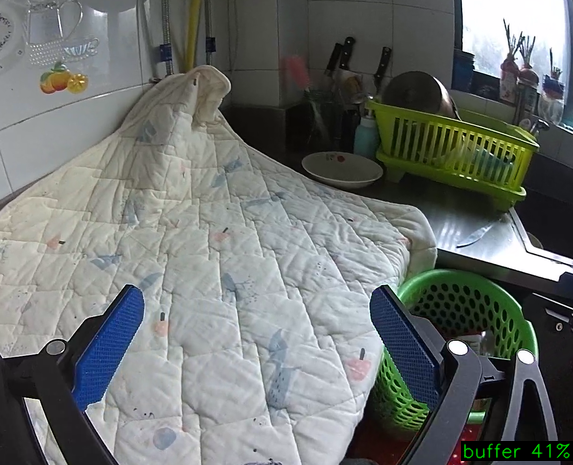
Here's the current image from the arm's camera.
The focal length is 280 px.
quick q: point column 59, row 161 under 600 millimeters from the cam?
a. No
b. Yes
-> b
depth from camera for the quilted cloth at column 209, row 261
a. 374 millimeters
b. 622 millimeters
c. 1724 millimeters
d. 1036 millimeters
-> a
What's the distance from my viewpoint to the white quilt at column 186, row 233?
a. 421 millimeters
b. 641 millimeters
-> a
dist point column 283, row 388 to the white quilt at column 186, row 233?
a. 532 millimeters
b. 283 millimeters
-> b
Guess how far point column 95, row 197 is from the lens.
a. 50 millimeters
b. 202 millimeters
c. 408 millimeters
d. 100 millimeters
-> c
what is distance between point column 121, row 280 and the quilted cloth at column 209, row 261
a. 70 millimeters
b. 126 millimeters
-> b
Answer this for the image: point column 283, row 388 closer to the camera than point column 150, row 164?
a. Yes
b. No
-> a
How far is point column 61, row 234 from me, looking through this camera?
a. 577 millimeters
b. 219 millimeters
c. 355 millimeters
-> c
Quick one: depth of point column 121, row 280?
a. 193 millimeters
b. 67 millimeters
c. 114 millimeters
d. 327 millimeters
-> d
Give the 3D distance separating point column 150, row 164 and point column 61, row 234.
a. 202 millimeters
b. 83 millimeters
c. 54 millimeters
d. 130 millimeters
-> a
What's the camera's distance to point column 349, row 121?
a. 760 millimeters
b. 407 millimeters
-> a
